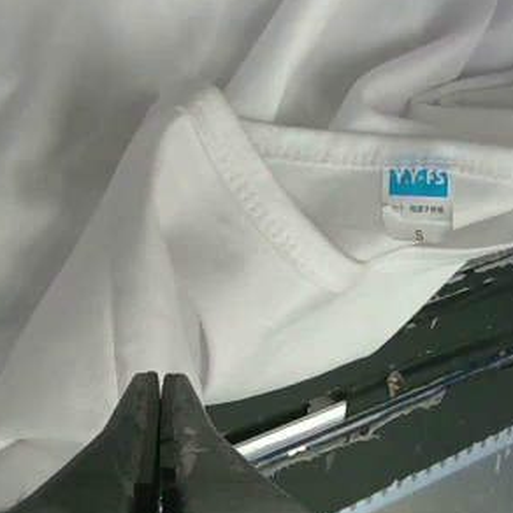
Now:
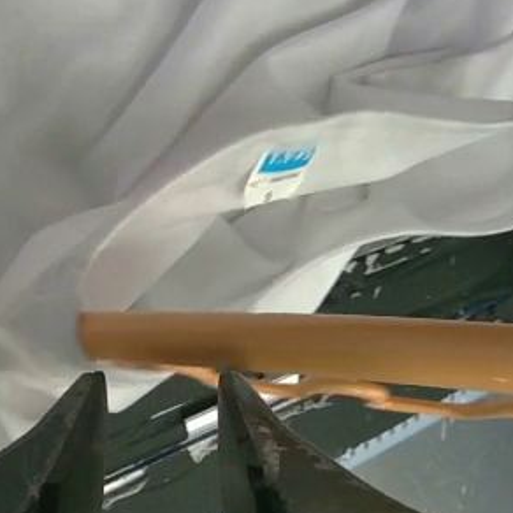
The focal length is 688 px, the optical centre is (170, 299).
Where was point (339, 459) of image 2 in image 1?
[385, 491]
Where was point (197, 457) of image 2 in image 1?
hidden
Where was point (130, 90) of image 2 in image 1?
hidden
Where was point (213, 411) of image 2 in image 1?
[255, 442]
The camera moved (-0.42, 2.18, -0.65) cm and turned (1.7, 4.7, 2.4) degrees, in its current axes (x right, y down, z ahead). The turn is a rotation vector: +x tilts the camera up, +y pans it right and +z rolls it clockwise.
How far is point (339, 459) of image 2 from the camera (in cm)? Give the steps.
Match in image 1: (385, 491)
Lens distortion: small
Without the rotation = (385, 491) rotated by (-1.7, -4.7, -2.4) degrees = (334, 501)
Shift in y = 501 - 459 = 42 px
Pixels from centre = 501 - 299 = 202 px
Depth = (focal length · move down - pixels from centre · move ahead) / shift = (688 · 2.18 - 202 · (-0.65)) / 42 = (1499.84 - (-131.3)) / 42 = 1631.14 / 42 = 38.8 cm
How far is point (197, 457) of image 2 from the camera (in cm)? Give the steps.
Match in image 1: hidden, so can't triangulate
Depth ≈ 33.3 cm
